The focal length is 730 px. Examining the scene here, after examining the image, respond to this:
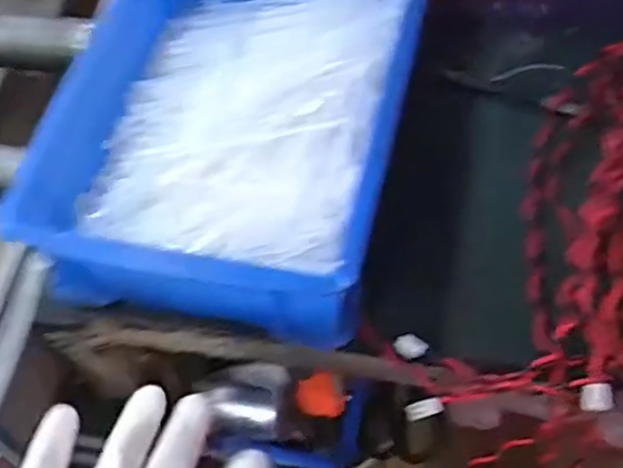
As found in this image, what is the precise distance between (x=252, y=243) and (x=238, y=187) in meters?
0.050

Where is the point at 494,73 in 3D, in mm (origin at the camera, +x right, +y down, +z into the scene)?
(137, -121, 565)

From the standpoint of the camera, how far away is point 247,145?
0.487 meters

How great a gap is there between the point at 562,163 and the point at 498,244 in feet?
0.277

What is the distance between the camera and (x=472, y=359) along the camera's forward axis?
1.466 feet

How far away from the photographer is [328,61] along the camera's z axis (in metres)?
0.509

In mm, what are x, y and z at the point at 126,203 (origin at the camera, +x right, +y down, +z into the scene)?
(-118, -20, 460)

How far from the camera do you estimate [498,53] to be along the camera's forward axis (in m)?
0.565

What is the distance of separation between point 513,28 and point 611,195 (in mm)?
159

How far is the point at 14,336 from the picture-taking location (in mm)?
467

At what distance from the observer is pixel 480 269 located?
47.0 centimetres

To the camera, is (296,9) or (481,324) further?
(296,9)

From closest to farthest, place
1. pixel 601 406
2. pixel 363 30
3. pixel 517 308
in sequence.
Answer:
1. pixel 601 406
2. pixel 517 308
3. pixel 363 30

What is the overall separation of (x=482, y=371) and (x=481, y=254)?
7.8 cm

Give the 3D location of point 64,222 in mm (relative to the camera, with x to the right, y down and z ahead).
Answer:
(-153, -7, 448)

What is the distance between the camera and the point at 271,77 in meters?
0.518

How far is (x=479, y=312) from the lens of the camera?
46.1 centimetres

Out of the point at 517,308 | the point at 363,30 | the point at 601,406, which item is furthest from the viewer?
the point at 363,30

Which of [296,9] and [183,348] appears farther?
[296,9]

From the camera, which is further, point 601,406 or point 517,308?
point 517,308

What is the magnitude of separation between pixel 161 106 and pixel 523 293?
27.1 cm

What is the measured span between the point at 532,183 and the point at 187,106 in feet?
0.795

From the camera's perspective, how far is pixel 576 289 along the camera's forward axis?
1.441ft
